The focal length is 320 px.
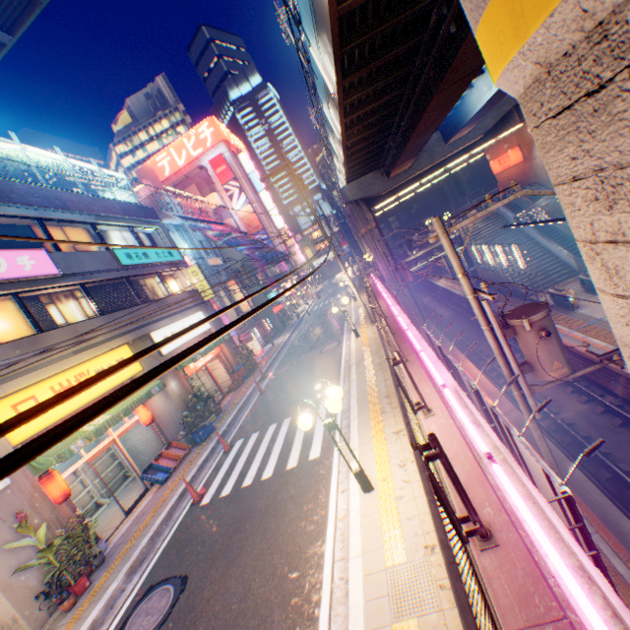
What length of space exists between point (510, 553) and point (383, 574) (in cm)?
226

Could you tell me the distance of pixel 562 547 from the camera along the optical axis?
11.6ft

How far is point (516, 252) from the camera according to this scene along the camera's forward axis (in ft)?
73.3

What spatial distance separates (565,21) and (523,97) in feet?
1.88

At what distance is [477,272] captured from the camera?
3291 cm

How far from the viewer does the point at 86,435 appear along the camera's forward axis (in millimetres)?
9625

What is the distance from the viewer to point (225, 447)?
12000mm

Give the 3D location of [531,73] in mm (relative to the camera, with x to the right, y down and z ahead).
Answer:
(1205, -1348, 1757)

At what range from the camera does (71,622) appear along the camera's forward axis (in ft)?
23.2

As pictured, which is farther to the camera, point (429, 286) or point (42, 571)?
point (429, 286)

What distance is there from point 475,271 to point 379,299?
2143 cm

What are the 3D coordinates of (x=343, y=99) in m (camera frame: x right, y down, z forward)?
(1.13, -8.67, 12.70)

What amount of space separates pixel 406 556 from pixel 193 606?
4416mm

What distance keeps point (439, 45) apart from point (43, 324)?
1630 centimetres

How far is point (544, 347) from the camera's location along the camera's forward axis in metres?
6.89

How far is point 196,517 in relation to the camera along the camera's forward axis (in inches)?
348

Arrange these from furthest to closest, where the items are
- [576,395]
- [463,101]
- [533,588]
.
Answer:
[463,101]
[576,395]
[533,588]

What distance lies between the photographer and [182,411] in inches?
596

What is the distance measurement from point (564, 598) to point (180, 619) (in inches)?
250

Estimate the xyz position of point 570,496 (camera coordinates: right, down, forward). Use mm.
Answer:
(3719, 2644, 4586)

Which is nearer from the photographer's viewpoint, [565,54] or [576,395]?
[565,54]

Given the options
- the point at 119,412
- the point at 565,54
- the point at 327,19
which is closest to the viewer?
the point at 565,54

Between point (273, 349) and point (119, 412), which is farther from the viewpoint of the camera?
point (273, 349)
